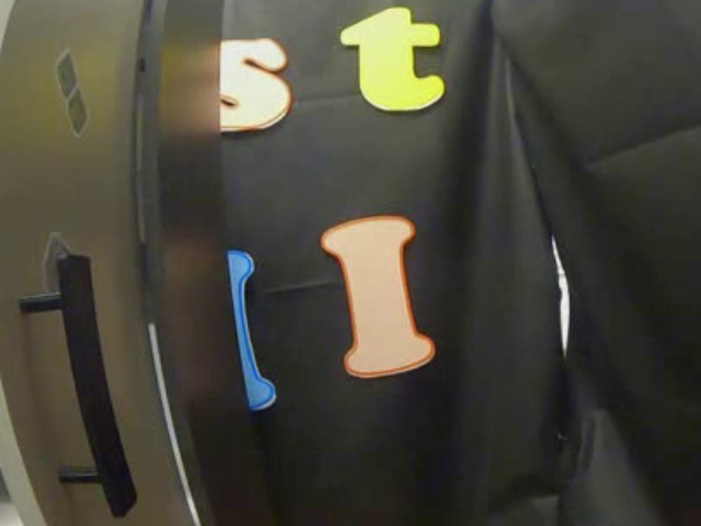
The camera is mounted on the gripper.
Is distance camera to the surface at column 331, row 227 smaller than 2000 millimeters?
Yes.
Measured from the camera, is the surface at column 175, row 94 farther than the surface at column 424, row 137?
No.
Camera distance of the surface at column 527, row 445 (mm)? Leave out the unit.
938
In terms of distance from the camera, by what margin does the surface at column 310, row 352 exceed the surface at column 82, row 187 (mm)? Leave out the unit.
642
